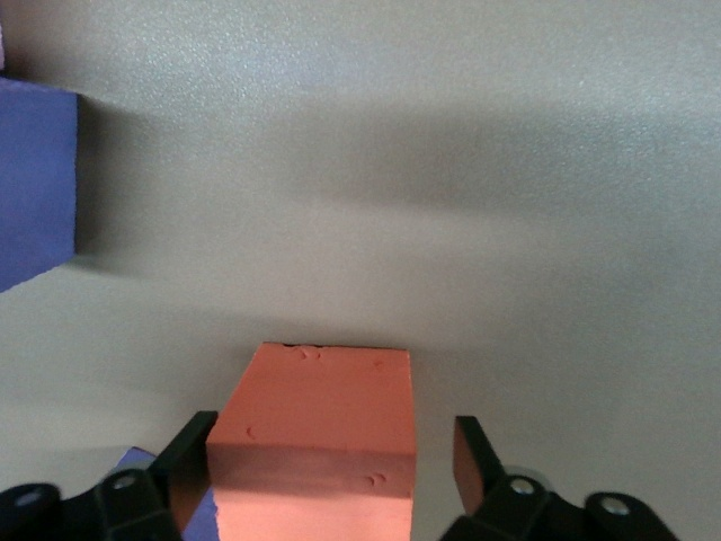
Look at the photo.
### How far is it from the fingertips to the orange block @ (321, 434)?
Approx. 3.6 cm

